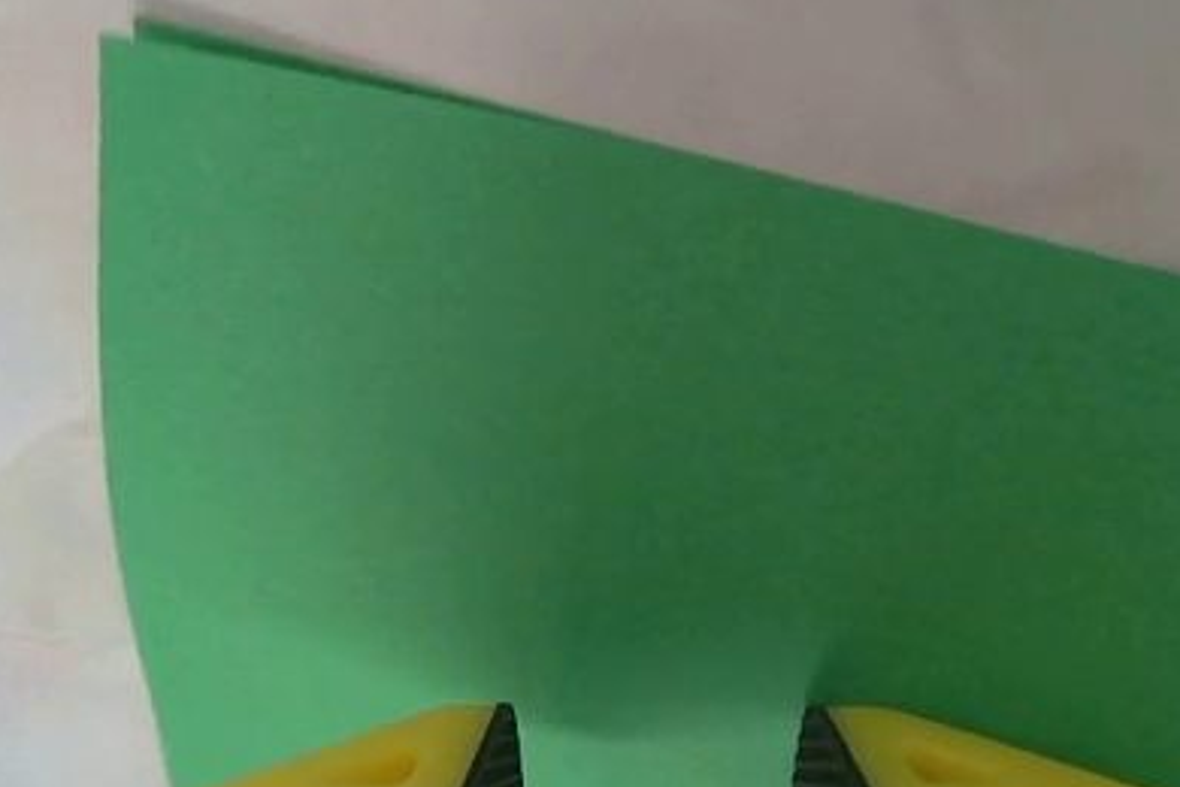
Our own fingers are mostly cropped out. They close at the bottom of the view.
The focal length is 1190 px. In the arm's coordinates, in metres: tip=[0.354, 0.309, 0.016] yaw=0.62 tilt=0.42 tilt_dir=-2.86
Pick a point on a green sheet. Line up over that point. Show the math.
Green sheet: pixel (649, 446)
Going straight down, the gripper lands at: (687, 726)
Error right in the picture ≈ -0.003 m
Error up in the picture ≈ 0.025 m
Picture right, in the arm's axes = (cos(yaw), sin(yaw)) = (cos(0.62), sin(0.62)) = (0.814, 0.581)
Picture up, in the arm's axes = (-sin(yaw), cos(yaw)) = (-0.581, 0.814)
Move = error right × picture right + error up × picture up = -0.003 × (0.814, 0.581) + 0.025 × (-0.581, 0.814) = (-0.017, 0.019) m
Goal = tip + move = (0.354, 0.309) + (-0.017, 0.019) = (0.337, 0.328) m
Distance to move = √((-0.017)² + 0.019²) = 0.025 m
Lined up before the move (within 0.02 m)? 0.025 ≥ 0.02, so no
